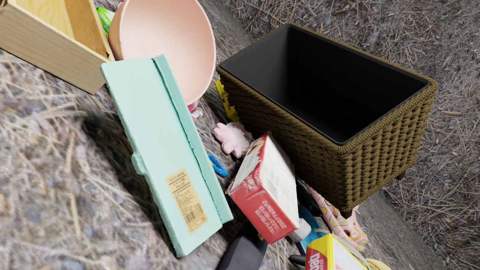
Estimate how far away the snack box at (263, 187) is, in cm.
54.0
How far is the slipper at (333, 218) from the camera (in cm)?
88.3
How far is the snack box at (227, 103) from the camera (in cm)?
88.2
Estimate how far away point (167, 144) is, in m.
0.38
